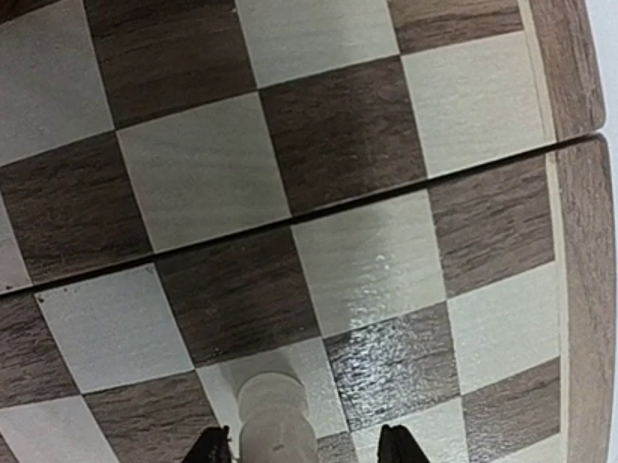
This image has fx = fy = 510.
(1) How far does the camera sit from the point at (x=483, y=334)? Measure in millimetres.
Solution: 123 millimetres.
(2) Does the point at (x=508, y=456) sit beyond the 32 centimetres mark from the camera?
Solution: no
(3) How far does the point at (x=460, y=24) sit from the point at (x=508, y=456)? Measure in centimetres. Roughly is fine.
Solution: roughly 12 centimetres
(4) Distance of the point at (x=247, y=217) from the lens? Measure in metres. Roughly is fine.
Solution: It's roughly 0.11 metres from the lens.
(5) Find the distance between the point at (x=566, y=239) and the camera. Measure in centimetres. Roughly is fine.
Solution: Somewhere near 12 centimetres.
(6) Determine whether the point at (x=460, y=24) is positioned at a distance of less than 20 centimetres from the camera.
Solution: yes
